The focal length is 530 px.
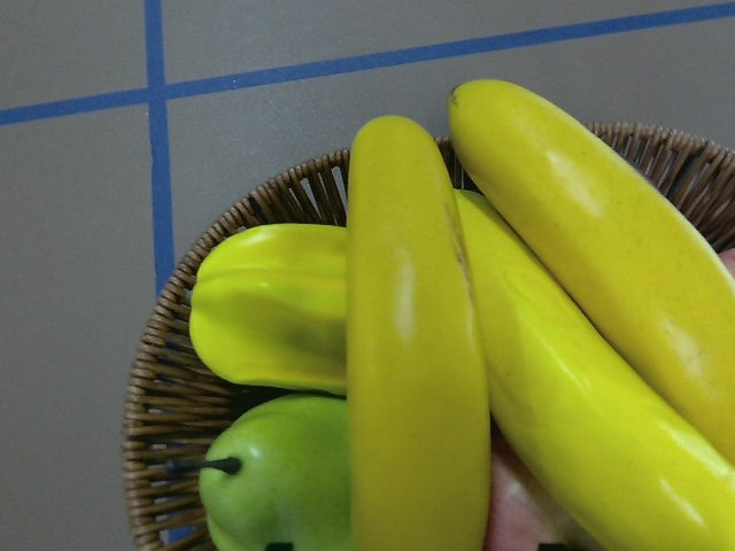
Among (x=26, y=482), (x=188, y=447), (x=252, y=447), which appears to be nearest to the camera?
(x=252, y=447)

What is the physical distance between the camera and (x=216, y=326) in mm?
194

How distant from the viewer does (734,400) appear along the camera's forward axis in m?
0.142

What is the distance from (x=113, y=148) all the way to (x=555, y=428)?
26.3 cm

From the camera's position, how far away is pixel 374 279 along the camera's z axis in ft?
0.476

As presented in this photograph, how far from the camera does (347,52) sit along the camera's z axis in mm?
307

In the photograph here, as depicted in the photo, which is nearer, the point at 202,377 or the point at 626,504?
the point at 626,504

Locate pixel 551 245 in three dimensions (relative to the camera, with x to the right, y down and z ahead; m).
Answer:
(0.061, -0.009, 0.174)

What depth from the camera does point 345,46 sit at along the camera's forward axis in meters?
0.308

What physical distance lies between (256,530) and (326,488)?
0.024 metres

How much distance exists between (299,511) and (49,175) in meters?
0.231

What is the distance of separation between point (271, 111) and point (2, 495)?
22.7 centimetres

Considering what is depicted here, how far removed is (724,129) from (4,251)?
39.0 cm

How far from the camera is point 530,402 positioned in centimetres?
14.8

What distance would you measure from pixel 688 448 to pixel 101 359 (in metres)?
0.242

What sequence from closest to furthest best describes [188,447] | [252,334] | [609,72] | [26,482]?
[252,334]
[188,447]
[26,482]
[609,72]

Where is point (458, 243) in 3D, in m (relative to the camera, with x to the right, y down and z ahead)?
(0.027, -0.009, 0.159)

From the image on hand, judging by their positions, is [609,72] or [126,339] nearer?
[126,339]

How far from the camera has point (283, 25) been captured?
0.312 meters

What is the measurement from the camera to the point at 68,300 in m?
0.263

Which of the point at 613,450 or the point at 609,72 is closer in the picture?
the point at 613,450

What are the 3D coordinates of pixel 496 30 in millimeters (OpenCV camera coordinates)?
(76, -143, 311)

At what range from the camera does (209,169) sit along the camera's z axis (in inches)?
11.20
